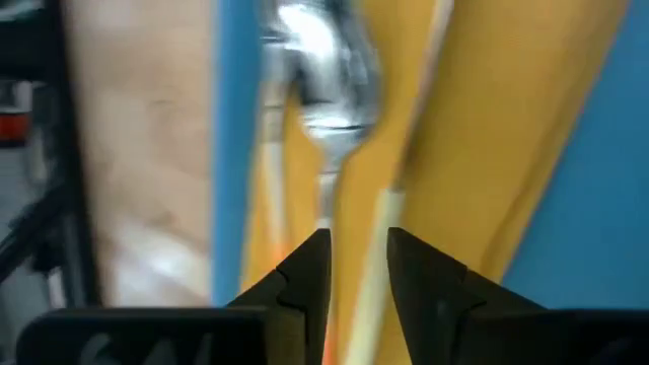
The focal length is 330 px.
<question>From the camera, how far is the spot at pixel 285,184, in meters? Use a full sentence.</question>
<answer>The range from the camera to the spot at pixel 285,184 is 0.163 meters.</answer>
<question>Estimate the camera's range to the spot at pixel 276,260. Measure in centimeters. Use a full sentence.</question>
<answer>The camera sees the spot at pixel 276,260 at a depth of 17.7 centimeters.</answer>
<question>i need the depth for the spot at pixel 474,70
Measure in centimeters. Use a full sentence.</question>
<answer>The camera sees the spot at pixel 474,70 at a depth of 10.6 centimeters.</answer>
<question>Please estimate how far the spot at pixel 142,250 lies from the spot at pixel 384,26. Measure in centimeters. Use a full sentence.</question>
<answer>The vector from the spot at pixel 142,250 to the spot at pixel 384,26 has a length of 27.4 centimeters.</answer>
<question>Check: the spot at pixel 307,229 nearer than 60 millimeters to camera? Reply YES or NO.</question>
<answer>NO</answer>
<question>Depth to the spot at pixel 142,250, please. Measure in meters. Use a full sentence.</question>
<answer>The z-distance from the camera to the spot at pixel 142,250 is 0.287 meters.</answer>
